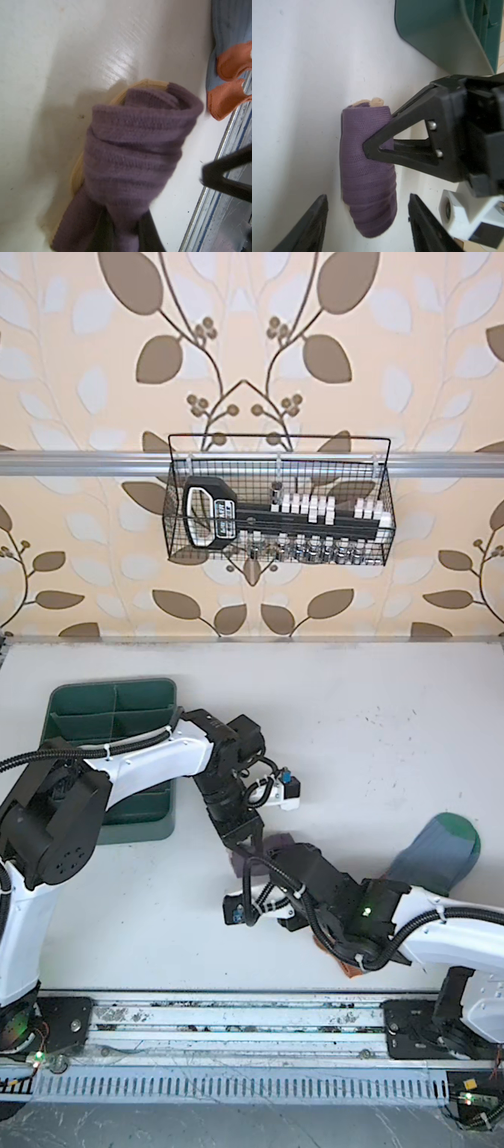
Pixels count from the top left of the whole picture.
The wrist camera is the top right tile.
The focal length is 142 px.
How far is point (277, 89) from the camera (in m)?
0.107
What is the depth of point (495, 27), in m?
0.337
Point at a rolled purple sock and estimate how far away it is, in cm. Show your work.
Position in the image: (364, 187)
Edge pixels: (339, 169), (394, 166)
Apparent span = √((394 - 339)² + (169 - 166)²) = 55 px
True span ≈ 5.5 cm
Distance from the camera = focal length × true span / apparent span = 142 × 5.5 / 55 = 14.2 cm
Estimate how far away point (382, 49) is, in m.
0.182
